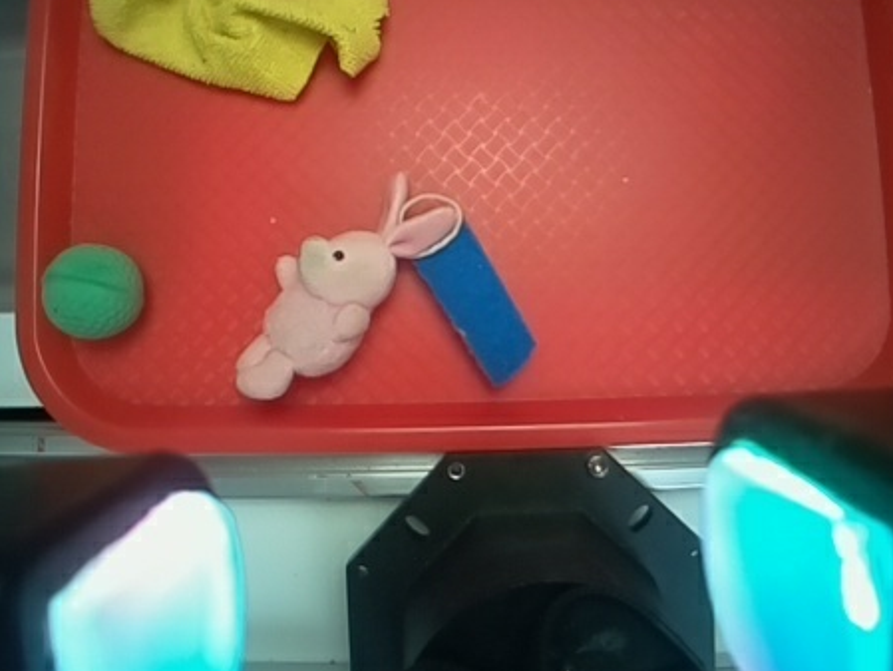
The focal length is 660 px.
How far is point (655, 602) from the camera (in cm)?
22.5
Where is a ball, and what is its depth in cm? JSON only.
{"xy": [92, 291], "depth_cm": 25.0}
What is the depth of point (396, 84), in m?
0.29
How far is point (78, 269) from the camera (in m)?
0.25
